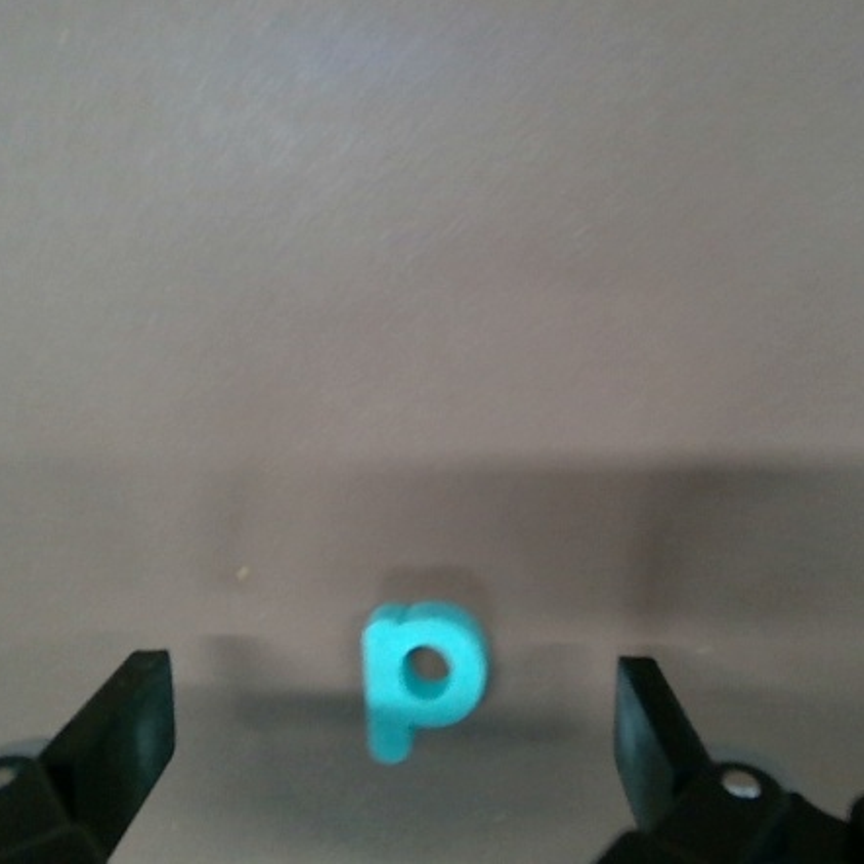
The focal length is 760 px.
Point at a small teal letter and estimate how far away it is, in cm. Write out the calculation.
Pixel: (403, 698)
Endpoints: (366, 685), (485, 678)
Span in the image = √((485 − 366)² + (685 − 678)²) = 119 px
Actual span ≈ 2.4 cm
Distance = focal length × actual span / span in the image = 760 × 2.4 / 119 = 15.3 cm
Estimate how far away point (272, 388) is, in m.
0.158
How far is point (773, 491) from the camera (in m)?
0.151
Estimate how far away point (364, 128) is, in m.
0.150
